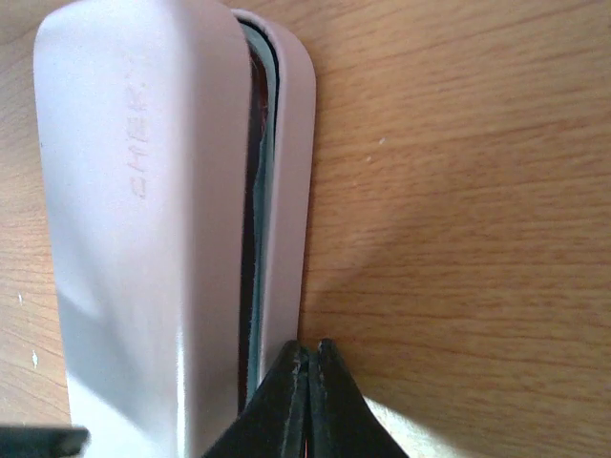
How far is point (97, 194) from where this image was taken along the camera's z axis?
7.9cm

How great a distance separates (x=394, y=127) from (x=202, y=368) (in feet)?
0.201

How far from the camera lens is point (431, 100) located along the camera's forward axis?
70 millimetres

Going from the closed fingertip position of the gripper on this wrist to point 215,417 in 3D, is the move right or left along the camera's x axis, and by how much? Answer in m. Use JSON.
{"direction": "left", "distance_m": 0.021}

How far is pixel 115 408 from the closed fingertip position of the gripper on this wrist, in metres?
0.053

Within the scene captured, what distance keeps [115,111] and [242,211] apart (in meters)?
0.029

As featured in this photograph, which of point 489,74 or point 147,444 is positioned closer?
point 489,74

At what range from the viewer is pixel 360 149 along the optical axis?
80 mm

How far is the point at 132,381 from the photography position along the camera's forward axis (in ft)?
0.282

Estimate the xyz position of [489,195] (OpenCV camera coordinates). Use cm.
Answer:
(3.3, -0.6, 6.7)

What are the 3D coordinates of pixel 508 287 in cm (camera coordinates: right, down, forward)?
(3.8, 1.1, 6.8)

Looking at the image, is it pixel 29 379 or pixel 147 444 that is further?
pixel 29 379

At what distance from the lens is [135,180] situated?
6.9cm

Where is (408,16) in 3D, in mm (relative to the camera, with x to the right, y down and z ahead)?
(19, -40, 69)

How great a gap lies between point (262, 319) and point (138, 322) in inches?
1.02

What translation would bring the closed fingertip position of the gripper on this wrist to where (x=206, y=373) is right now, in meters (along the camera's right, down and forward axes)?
(-0.021, -0.003, -0.021)

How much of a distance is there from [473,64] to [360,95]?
0.022m

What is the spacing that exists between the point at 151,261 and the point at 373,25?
6.3 cm

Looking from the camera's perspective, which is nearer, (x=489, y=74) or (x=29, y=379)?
(x=489, y=74)

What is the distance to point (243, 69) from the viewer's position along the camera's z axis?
6.5 cm

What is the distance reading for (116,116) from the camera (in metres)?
0.069

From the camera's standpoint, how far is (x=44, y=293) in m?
0.196

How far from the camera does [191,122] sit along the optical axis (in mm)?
60

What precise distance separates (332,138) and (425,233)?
2.9 centimetres

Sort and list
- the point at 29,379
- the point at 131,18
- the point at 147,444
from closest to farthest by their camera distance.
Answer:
the point at 131,18, the point at 147,444, the point at 29,379

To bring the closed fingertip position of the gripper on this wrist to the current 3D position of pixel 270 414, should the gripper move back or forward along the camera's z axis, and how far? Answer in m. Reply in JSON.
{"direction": "back", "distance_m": 0.036}

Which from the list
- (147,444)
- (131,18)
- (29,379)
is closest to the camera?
(131,18)
